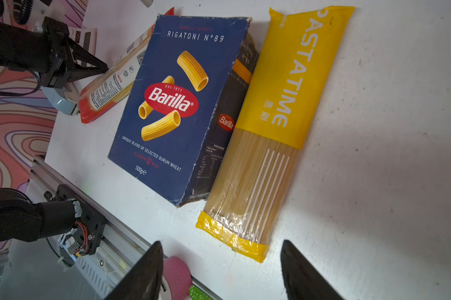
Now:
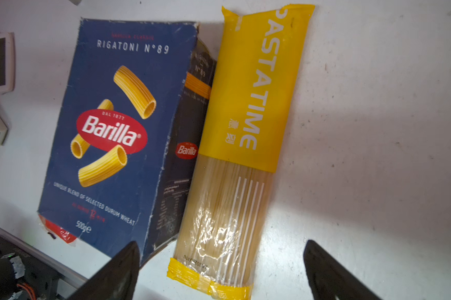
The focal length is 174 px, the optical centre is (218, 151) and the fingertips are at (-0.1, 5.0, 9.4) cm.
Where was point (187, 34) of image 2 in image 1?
[240, 27]
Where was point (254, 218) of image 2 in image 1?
[277, 186]
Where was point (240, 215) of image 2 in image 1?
[265, 182]
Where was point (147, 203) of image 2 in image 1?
[193, 155]
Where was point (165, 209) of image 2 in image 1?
[204, 164]
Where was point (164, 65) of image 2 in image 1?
[218, 50]
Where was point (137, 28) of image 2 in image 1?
[201, 22]
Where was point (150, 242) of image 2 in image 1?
[191, 186]
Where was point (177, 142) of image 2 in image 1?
[220, 112]
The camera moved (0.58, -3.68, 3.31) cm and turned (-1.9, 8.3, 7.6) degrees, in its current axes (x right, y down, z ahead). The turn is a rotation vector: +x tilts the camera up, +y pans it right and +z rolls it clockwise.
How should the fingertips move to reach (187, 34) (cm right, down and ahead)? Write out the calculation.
Match in image 1: (240, 27)
Lens distortion: small, but non-square pixels can throw off triangulation
Depth by eye ≈ 14.3 cm
Right of the camera ≈ -2.6 cm
Down from the camera ≈ -9.0 cm
From the fingertips = (right, down, depth) - fingertips = (-2.6, -9.0, 14.3) - (-0.1, 5.0, 9.4) = (-2.5, -14.0, 4.9) cm
Would closing now pinch that exact spot? no
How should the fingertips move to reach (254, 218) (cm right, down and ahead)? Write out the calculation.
Match in image 1: (277, 186)
Lens distortion: small
With the camera's turn undone = (277, 186) rotated by (1.9, -8.3, -7.6) degrees = (253, 173)
Parallax in y = 173 - 218 = -45 px
Pixels from centre = 173 - 151 = 22 px
Depth = (focal length × move down - pixels from centre × move ahead) / parallax = (174 × (-3.68) - 22 × 3.31) / (-45) = (-640.32 - 72.82) / (-45) = -713.14 / (-45) = 15.8 cm
Right of the camera ≈ 3.3 cm
Down from the camera ≈ 5.7 cm
From the fingertips = (right, down, depth) - fingertips = (3.3, 5.7, 15.8) - (-0.1, 5.0, 9.4) = (3.4, 0.7, 6.4) cm
Would closing now pinch that exact spot? no
